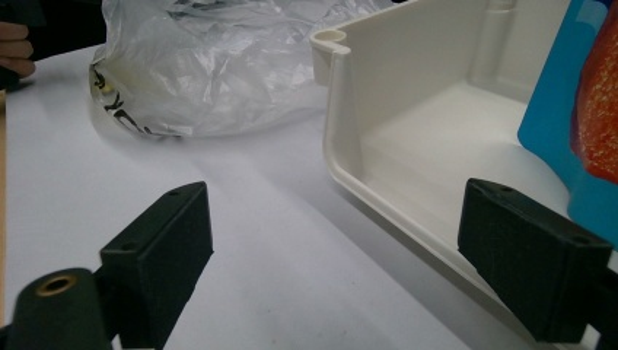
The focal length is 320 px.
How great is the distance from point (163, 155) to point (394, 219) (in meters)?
0.177

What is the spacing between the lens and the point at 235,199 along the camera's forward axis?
7.76 inches

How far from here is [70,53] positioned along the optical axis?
0.421 m

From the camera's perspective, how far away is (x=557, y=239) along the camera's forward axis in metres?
0.065

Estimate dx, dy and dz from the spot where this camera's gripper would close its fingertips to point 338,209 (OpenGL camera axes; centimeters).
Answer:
(0.9, -1.1, -7.2)

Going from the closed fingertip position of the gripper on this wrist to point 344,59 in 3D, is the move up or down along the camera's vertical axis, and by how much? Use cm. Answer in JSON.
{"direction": "up", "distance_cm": 6.2}

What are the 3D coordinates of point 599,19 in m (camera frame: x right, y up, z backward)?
(0.138, 0.074, -0.149)

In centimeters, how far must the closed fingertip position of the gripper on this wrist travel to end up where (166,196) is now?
5.4

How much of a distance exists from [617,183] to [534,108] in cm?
7.1

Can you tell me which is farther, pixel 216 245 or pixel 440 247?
pixel 216 245

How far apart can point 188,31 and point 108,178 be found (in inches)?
4.66

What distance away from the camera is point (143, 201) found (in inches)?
7.98

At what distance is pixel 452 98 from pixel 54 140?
335mm

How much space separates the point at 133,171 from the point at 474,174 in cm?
23.0

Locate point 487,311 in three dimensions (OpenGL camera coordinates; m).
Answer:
(0.077, -0.058, -0.135)

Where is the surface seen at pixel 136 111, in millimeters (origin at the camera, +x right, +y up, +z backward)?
(-127, 48, -234)

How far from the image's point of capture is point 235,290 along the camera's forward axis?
152 millimetres

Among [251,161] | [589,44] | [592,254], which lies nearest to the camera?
[592,254]

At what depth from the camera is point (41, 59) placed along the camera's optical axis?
0.428m

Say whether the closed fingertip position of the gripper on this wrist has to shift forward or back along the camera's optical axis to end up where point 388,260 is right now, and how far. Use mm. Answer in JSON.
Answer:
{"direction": "forward", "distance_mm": 45}

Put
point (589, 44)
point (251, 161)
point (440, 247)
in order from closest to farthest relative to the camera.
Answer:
point (440, 247)
point (589, 44)
point (251, 161)

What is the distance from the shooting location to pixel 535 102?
0.190 m

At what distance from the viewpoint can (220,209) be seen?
0.630ft

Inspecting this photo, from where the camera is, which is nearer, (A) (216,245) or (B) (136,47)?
(A) (216,245)

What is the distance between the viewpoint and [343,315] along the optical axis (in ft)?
0.457

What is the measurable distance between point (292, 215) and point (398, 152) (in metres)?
0.086

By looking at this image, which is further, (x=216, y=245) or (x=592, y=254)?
(x=216, y=245)
